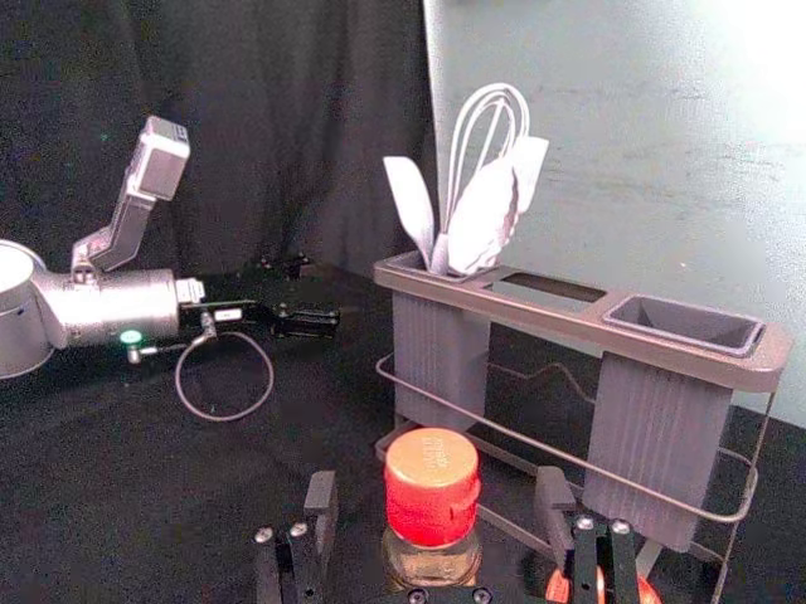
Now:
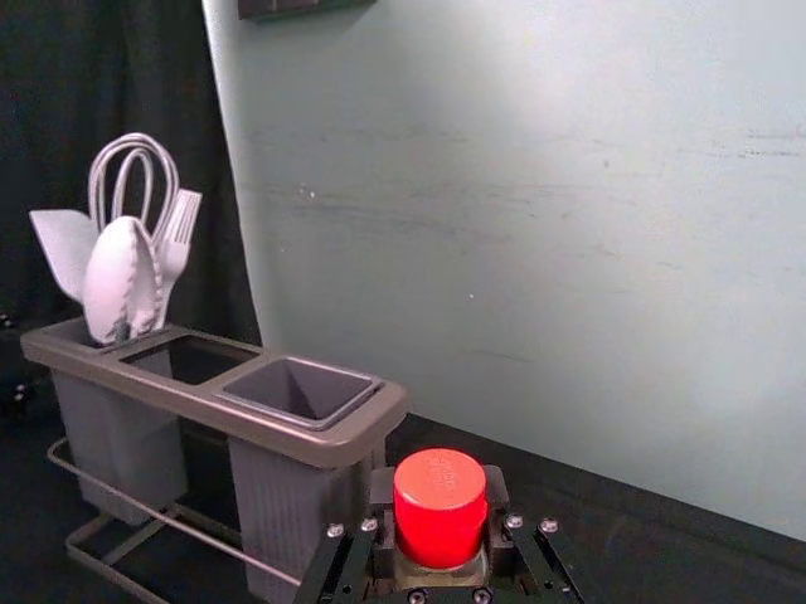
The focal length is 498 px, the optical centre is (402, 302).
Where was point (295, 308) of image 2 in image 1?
hidden
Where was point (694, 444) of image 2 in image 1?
out of view
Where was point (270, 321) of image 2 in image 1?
hidden
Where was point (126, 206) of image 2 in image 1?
[337, 165]
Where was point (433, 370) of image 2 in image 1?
hidden
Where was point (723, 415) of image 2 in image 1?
out of view
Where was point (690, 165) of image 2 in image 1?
out of view
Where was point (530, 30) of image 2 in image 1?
out of view
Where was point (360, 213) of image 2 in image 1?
[563, 175]
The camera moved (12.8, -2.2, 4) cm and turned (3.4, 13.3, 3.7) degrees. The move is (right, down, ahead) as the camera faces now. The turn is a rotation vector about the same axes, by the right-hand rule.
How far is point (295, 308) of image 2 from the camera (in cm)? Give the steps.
Same point in image 1: hidden, so can't triangulate
Estimated depth ≈ 99.4 cm
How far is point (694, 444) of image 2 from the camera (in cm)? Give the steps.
Same point in image 1: out of view, so can't triangulate
Estimated depth ≈ 66.2 cm
